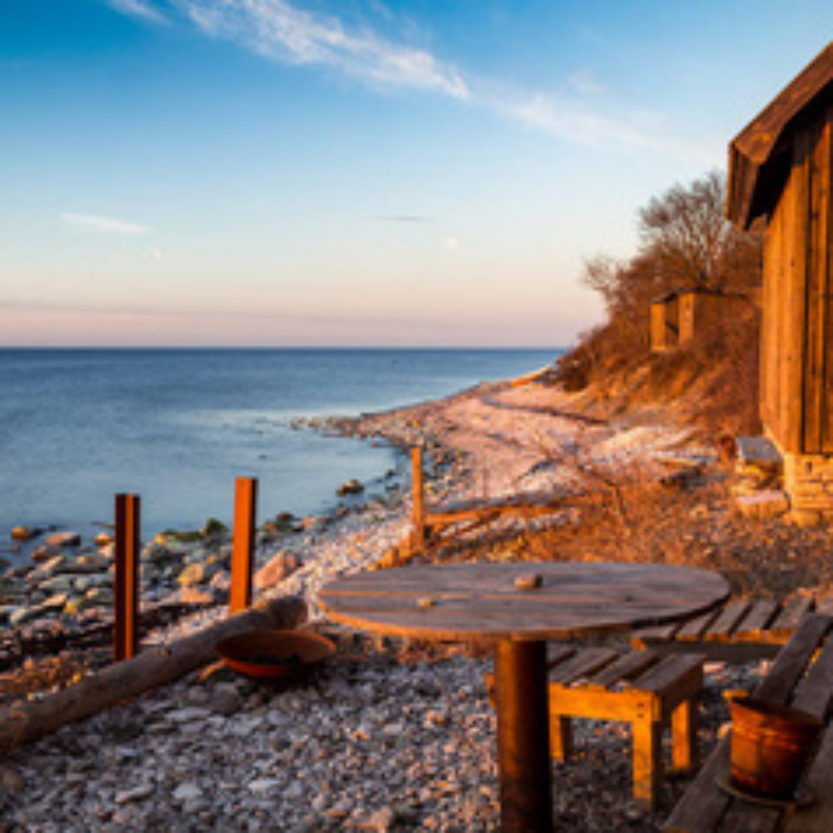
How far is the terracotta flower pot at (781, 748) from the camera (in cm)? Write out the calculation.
Opposite edges: (774, 702), (774, 801)
Actual size ≈ 29.0 cm
Size in pixels = 801 - 702 = 99 px
Focal length ≈ 960 px
Distance from the camera = focal length · actual size / size in pixels = 960 · 29.0 / 99 = 281.2 cm
